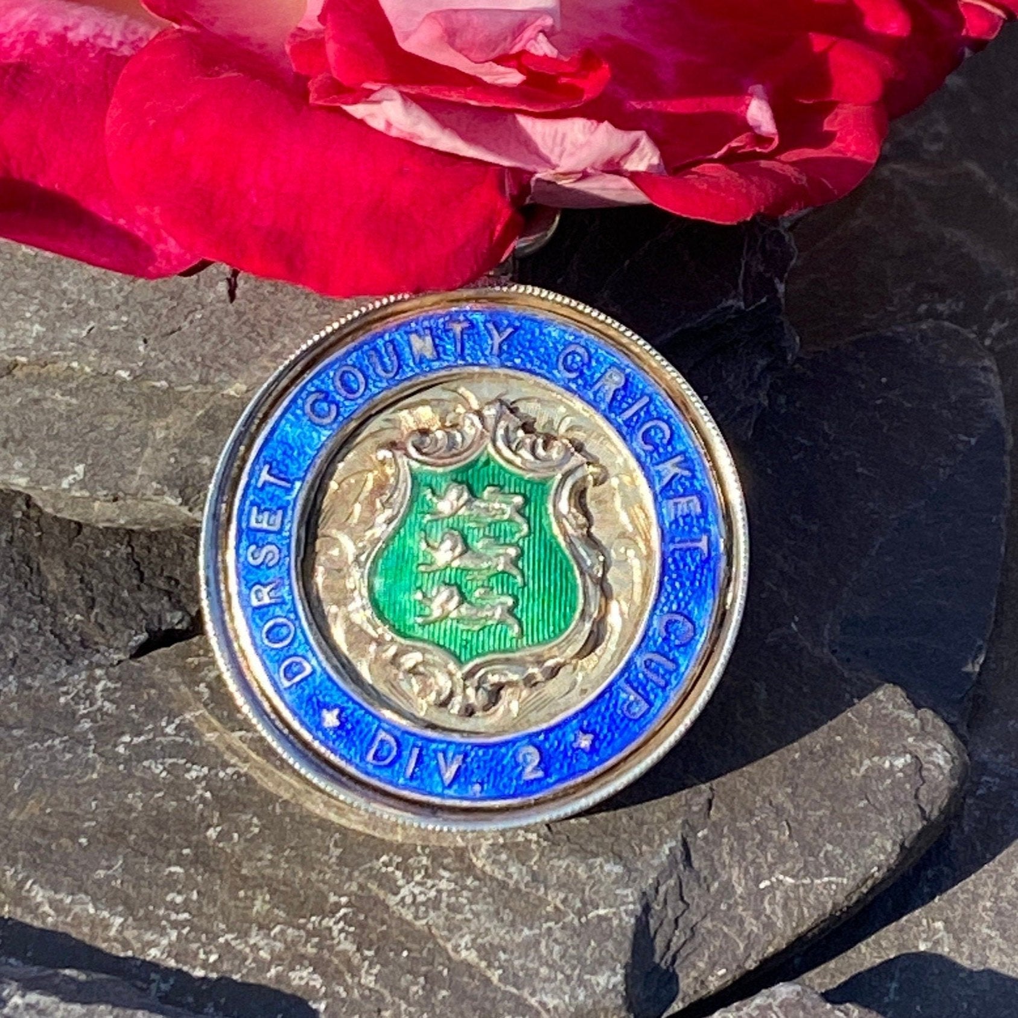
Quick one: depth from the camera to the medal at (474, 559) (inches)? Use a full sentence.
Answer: From the lens, the medal at (474, 559) is about 5.0 inches away.
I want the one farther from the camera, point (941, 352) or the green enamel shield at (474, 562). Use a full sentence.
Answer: Of point (941, 352) and the green enamel shield at (474, 562), the more distant from the viewpoint is point (941, 352).
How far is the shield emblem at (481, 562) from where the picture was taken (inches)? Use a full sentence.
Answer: The shield emblem at (481, 562) is at a depth of 5.0 inches.
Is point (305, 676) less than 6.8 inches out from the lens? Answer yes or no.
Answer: yes
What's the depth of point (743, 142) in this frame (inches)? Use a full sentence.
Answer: Point (743, 142) is at a depth of 4.1 inches.
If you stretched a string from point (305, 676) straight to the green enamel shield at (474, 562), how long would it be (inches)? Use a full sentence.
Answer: The distance separating point (305, 676) and the green enamel shield at (474, 562) is roughly 0.5 inches.
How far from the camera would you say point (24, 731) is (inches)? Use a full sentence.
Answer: Along the camera's viewing axis, point (24, 731) is 5.2 inches out.
